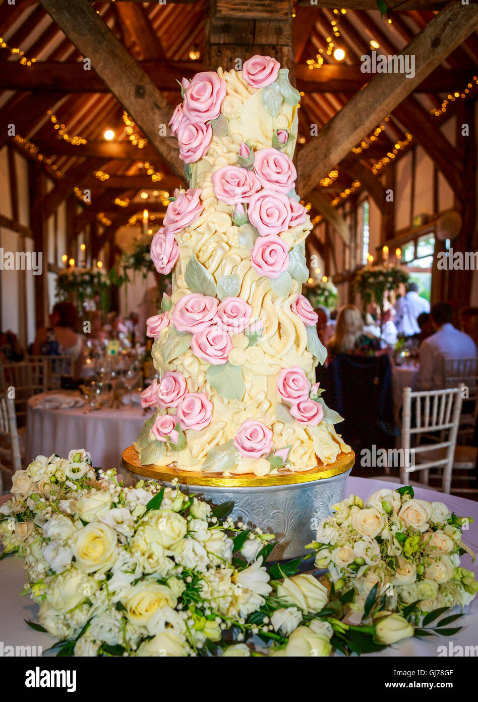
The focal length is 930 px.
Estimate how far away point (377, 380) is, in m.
3.656
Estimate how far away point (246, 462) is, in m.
1.457
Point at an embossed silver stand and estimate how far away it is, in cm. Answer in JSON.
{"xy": [262, 497], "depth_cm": 142.5}
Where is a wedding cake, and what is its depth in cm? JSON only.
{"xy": [235, 291], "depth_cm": 147.1}
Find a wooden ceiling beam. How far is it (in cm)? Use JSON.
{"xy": [383, 95], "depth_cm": 321.1}
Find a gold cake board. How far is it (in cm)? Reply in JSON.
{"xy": [237, 480], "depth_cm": 141.5}
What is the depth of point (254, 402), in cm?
149.0
